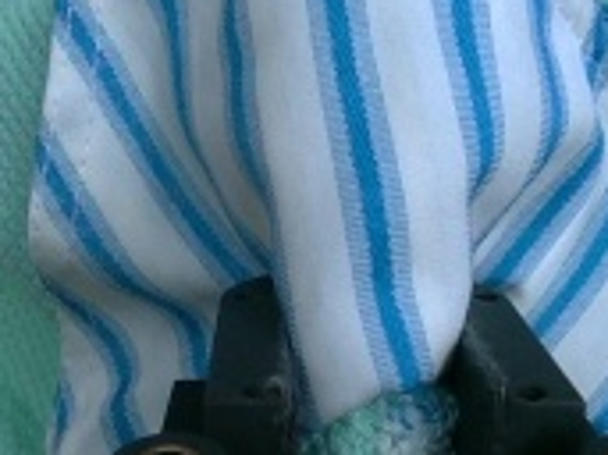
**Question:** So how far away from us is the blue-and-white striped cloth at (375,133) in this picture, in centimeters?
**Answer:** 8.9 cm.

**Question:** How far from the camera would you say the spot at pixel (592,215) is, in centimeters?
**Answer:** 10.8 cm.

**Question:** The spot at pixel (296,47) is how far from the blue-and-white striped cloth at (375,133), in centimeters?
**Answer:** 1.3 cm.

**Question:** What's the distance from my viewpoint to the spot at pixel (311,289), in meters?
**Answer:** 0.089 m.

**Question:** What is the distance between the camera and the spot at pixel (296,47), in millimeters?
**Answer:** 90 mm.

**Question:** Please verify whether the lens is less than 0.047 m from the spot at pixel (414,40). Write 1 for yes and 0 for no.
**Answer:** 0

